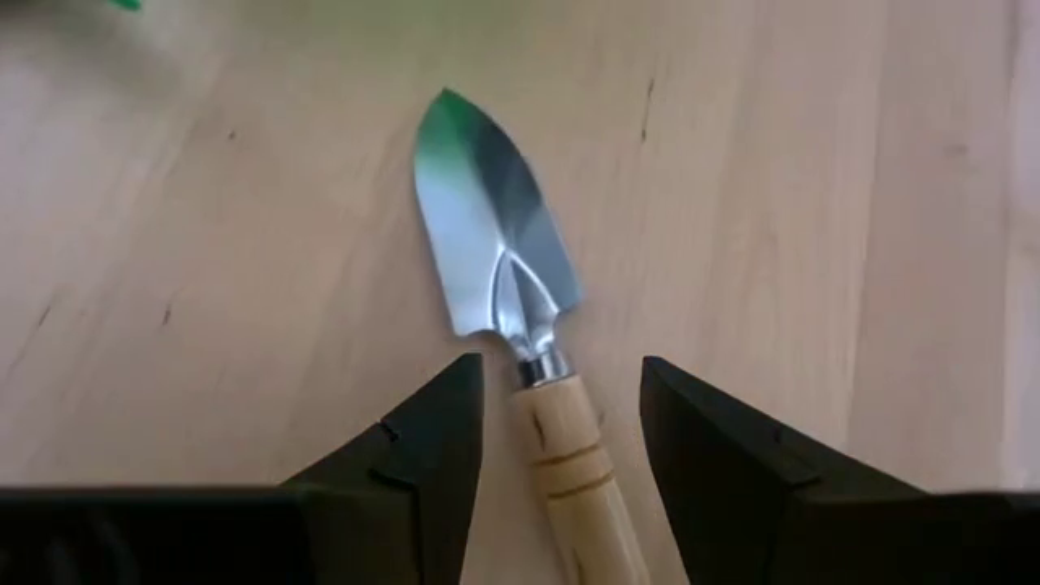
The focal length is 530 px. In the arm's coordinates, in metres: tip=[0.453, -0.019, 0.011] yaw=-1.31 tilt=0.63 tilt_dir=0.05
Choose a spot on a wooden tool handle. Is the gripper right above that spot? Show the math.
Wooden tool handle: pixel (572, 463)
Spot straight below the gripper: (549, 386)
Error right in the image ≈ 0.006 m
Error up in the image ≈ -0.017 m
Image right, in the arm's axes = (cos(yaw), sin(yaw)) = (cos(-1.31), sin(-1.31)) = (0.258, -0.966)
Image up, in the arm's axes = (-sin(yaw), cos(yaw)) = (0.966, 0.258)
Move = error right × image right + error up × image up = 0.006 × (0.258, -0.966) + (-0.017) × (0.966, 0.258) = (-0.015, -0.010) m
Target = tip + move = (0.453, -0.019) + (-0.015, -0.010) = (0.438, -0.029) m
Length of the move = √((-0.015)² + (-0.010)²) = 0.018 m
Lined up (within 0.02 m)? 0.018 < 0.02, so yes
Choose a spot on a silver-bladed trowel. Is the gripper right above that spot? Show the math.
Silver-bladed trowel: pixel (504, 265)
Spot straight below the gripper: (549, 386)
Error right in the image ≈ -0.011 m
Error up in the image ≈ 0.030 m
Image right, in the arm's axes = (cos(yaw), sin(yaw)) = (cos(-1.31), sin(-1.31)) = (0.258, -0.966)
Image up, in the arm's axes = (-sin(yaw), cos(yaw)) = (0.966, 0.258)
Move = error right × image right + error up × image up = -0.011 × (0.258, -0.966) + 0.030 × (0.966, 0.258) = (0.026, 0.018) m
Target = tip + move = (0.453, -0.019) + (0.026, 0.018) = (0.479, -0.001) m
Length of the move = √(0.026² + 0.018²) = 0.032 m
Lined up (within 0.02 m)? 0.032 ≥ 0.02, so no
